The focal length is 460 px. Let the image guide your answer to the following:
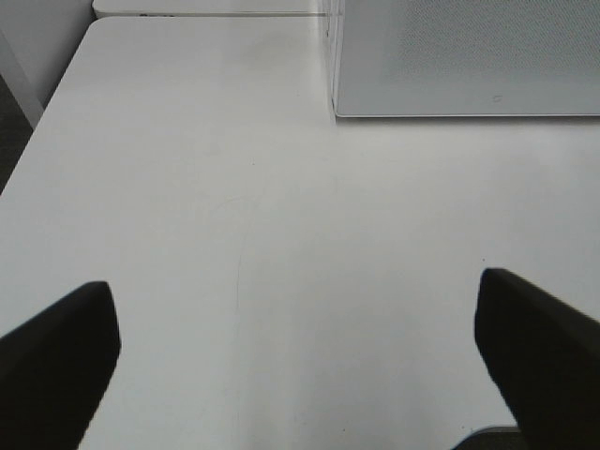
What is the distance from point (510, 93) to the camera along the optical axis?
19.95 inches

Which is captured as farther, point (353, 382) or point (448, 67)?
point (448, 67)

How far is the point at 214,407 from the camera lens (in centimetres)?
33.9

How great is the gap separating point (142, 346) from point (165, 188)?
0.556 feet

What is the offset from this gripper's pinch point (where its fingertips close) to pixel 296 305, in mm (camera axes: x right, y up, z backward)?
(-1, -53, -270)

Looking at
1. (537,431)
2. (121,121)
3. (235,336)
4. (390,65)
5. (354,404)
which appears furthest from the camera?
(121,121)

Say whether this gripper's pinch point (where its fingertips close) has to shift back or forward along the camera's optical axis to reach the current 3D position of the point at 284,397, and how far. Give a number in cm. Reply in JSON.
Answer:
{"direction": "forward", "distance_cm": 22.2}

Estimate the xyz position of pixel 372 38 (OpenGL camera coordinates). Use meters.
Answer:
(0.073, 0.162, -0.455)

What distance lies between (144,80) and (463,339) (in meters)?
0.48

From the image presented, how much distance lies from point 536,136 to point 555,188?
7.9cm

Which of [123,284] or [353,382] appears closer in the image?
[353,382]

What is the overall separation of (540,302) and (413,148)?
1.408 feet

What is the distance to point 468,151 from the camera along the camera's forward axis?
508mm

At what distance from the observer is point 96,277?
409 mm

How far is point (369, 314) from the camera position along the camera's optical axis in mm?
385

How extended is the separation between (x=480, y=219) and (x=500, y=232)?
0.02 meters

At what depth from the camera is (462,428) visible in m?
0.33

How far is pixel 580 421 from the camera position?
3.26 inches

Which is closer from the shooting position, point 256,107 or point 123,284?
point 123,284

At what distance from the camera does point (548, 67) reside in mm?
482

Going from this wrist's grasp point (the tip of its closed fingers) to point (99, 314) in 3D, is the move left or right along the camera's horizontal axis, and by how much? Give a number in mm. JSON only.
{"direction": "left", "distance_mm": 47}

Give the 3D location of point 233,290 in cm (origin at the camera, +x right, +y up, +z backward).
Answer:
(-5.6, -7.4, -40.1)

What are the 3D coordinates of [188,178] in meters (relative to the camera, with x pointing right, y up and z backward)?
(-0.115, 0.027, -0.488)

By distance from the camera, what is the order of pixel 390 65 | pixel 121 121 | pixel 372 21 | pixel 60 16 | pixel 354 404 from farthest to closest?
pixel 60 16 → pixel 121 121 → pixel 390 65 → pixel 372 21 → pixel 354 404

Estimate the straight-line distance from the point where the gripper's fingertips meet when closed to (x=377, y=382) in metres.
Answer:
0.26

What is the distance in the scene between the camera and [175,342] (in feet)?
1.22

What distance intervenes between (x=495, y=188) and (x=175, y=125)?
1.180 feet
